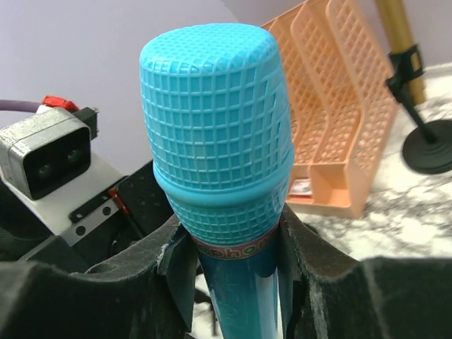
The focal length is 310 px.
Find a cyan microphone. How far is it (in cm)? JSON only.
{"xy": [215, 97], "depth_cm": 7.1}
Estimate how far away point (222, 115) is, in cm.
7.3
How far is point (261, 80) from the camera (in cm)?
7.4
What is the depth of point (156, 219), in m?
0.219
